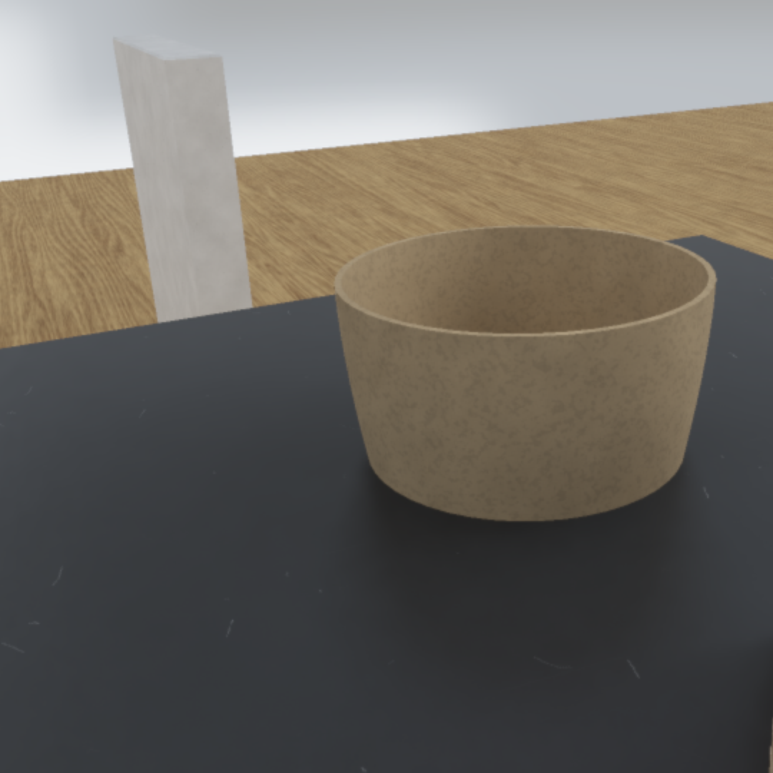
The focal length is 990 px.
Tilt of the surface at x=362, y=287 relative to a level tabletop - 87 deg
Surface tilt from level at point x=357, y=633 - 0 deg
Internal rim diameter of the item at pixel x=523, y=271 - 138 millimeters
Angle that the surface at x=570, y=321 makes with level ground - 83 deg
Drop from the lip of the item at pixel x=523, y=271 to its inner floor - 69 millimeters
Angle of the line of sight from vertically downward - 67 deg
